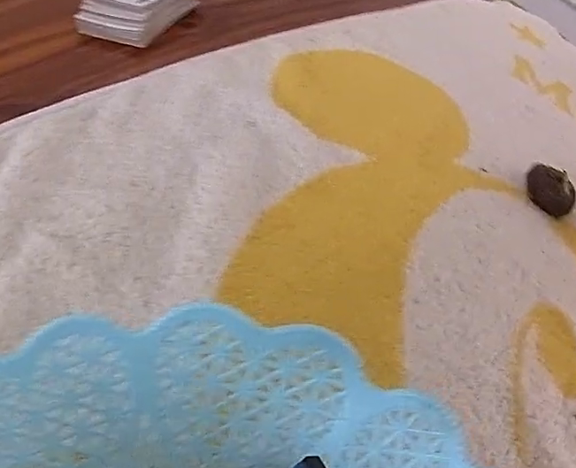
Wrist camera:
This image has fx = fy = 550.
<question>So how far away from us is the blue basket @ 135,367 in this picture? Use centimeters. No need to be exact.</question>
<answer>17 centimeters</answer>
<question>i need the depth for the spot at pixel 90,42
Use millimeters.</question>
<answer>386 millimeters</answer>
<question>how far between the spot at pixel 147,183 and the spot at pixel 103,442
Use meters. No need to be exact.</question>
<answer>0.15 meters</answer>
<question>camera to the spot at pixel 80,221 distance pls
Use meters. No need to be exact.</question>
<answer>0.25 meters</answer>
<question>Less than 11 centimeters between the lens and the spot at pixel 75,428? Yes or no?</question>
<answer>No</answer>
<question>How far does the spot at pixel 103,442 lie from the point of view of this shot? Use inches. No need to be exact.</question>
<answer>6 inches</answer>
